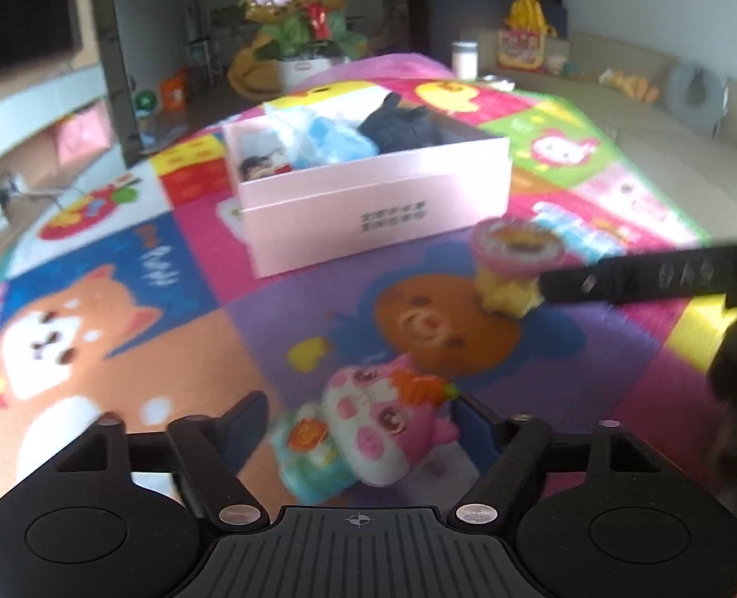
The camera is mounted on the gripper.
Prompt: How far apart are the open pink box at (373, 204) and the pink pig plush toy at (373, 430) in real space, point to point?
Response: 17.5 centimetres

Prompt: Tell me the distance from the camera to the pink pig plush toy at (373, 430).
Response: 11.7 centimetres

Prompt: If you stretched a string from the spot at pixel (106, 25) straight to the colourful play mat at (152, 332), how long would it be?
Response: 270.5 centimetres

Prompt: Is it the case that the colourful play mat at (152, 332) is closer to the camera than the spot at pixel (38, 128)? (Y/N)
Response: Y

